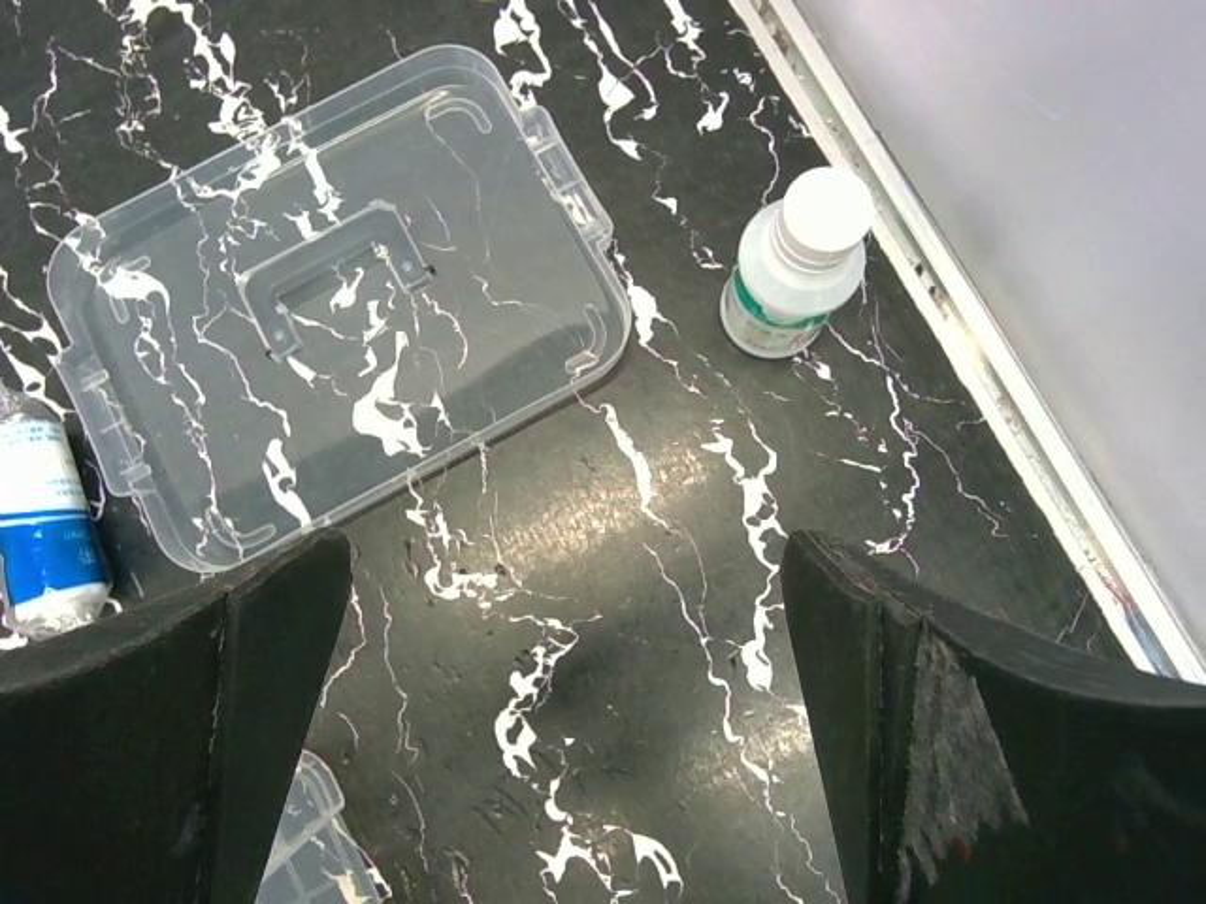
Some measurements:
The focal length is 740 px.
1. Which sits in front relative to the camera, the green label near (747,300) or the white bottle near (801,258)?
the white bottle
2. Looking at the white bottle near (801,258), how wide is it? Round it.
around 4 cm
